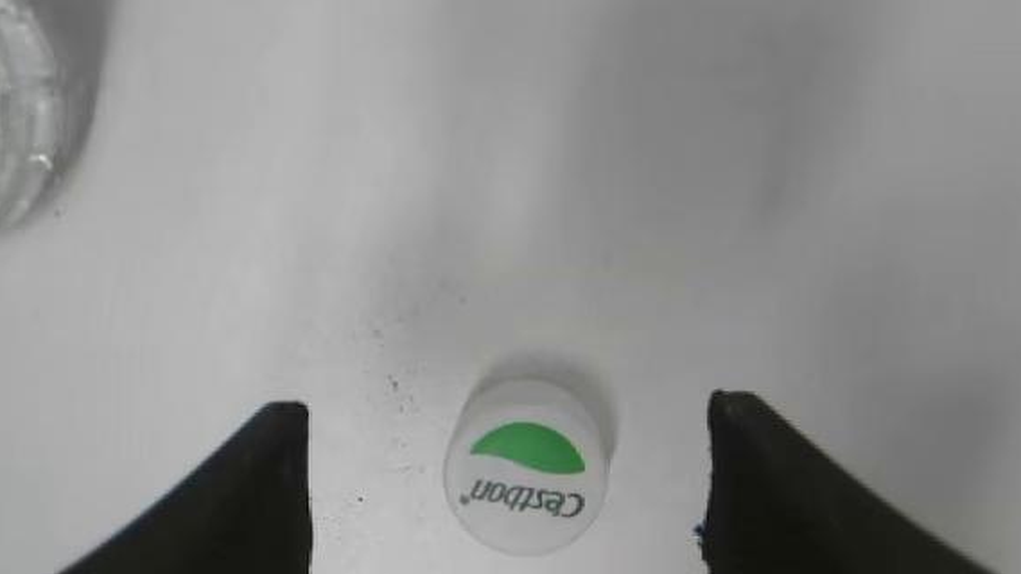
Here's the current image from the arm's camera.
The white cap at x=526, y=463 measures 0.030 m across.
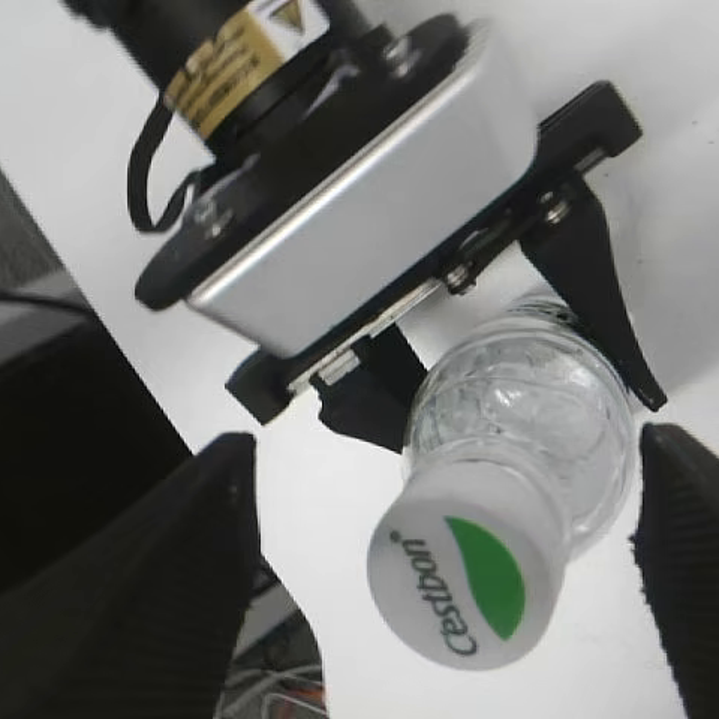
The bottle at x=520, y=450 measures 0.053 m across.
